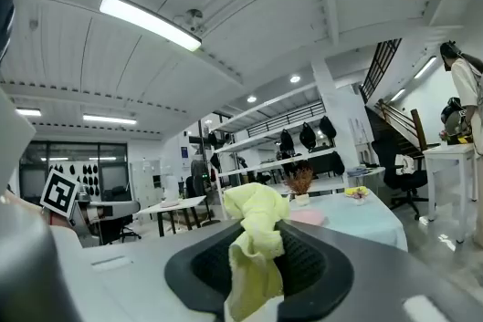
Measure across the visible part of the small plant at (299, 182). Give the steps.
Real size ≈ 19.9 cm
Edges: (291, 189), (312, 171)
Size in pixels = √((312 - 291)² + (189 - 171)²) = 28 px
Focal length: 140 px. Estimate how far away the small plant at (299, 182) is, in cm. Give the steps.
Depth = focal length · real size / size in pixels = 140 · 19.9 / 28 = 99.5 cm
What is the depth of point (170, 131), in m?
4.203
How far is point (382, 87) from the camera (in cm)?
392.4
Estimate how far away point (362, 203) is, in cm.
65.6
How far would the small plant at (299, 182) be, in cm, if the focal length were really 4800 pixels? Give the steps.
Depth = focal length · real size / size in pixels = 4800 · 19.9 / 28 = 3411.4 cm
